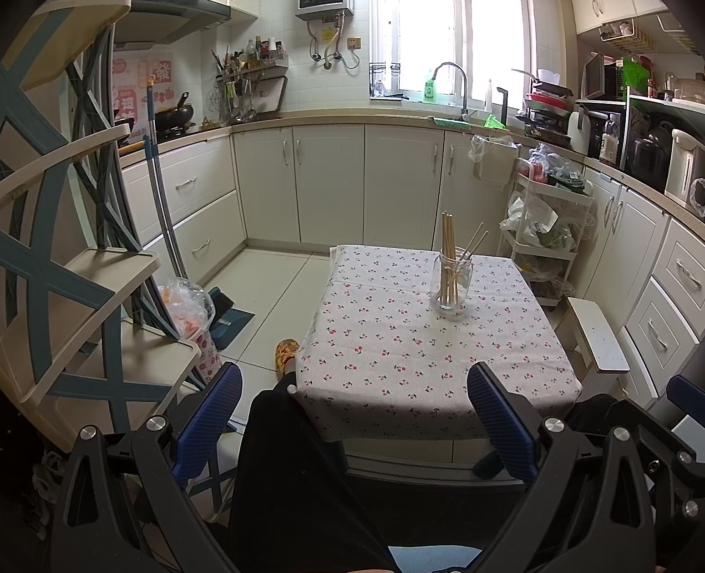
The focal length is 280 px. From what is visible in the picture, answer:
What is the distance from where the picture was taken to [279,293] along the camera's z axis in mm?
1339

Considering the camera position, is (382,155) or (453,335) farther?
(382,155)

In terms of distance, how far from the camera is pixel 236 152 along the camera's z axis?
135.4 cm

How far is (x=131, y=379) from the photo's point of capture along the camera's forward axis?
0.305 meters

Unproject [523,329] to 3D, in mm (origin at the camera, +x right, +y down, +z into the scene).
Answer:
(361, 92, 510)

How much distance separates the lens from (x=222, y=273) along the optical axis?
148.1cm

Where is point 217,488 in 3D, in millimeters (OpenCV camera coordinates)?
(-327, 490, 492)

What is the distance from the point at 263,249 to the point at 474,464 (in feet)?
5.201

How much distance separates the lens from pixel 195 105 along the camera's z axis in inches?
58.23

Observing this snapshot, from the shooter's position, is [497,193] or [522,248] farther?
[497,193]

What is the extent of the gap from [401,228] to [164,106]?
1.703 metres

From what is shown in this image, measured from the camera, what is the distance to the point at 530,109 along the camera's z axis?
116.8 cm

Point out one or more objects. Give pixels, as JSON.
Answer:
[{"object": "clear glass jar", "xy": [453, 283]}]

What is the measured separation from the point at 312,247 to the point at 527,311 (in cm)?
127.1

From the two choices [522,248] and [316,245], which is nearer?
[522,248]

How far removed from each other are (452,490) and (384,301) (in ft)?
1.866

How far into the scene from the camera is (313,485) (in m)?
0.305

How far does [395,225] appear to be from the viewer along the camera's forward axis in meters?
1.424
